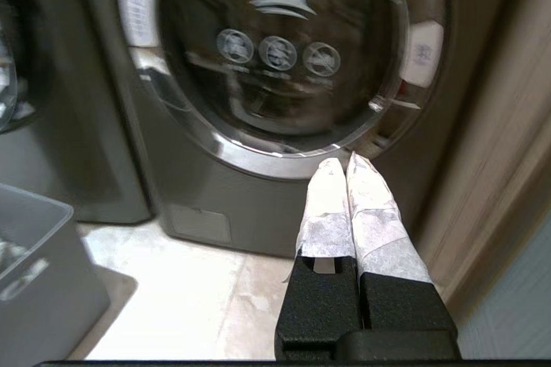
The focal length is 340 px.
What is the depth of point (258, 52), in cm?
58.3
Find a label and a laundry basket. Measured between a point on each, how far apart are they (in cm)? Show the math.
Label: at (425, 42), depth ≈ 54.6 cm
Laundry basket: at (44, 306), depth ≈ 58.2 cm
Gap in the image plane ≈ 79.6 cm
Depth gap = 58.2 − 54.6 = 3.6 cm
Total distance = √(gap in the image plane² + depth gap²) = √(79.6² + 3.6²) = 79.7 cm
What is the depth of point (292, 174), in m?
0.715
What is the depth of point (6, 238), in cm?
73.0
